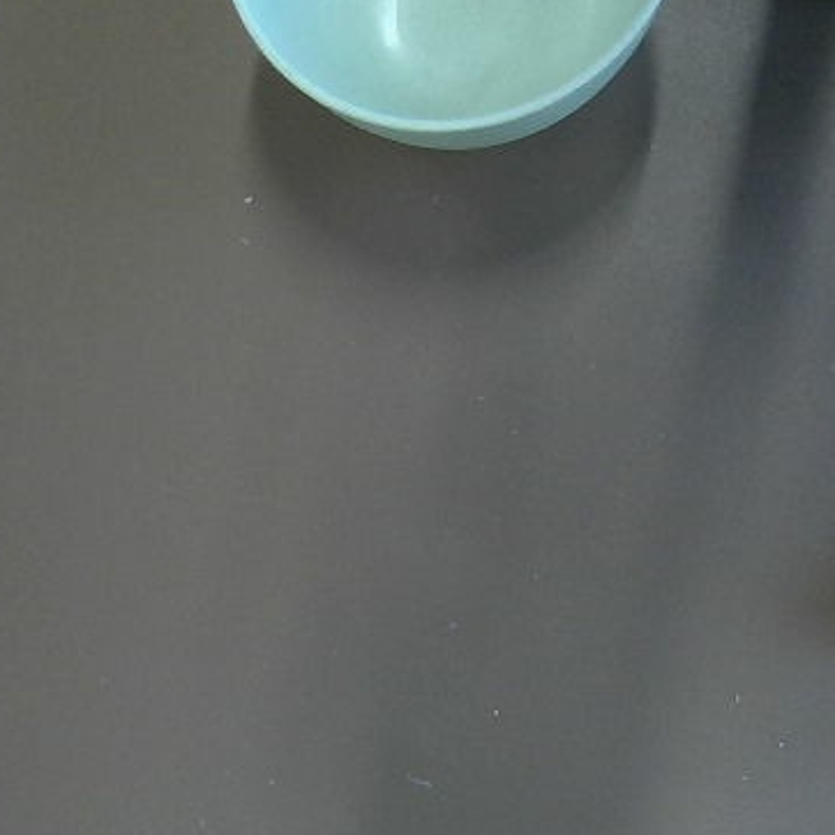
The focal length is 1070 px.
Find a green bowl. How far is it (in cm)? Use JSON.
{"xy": [457, 51], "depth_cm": 34.9}
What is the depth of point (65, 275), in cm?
36.5
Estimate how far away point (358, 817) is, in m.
0.340
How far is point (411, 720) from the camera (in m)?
0.340
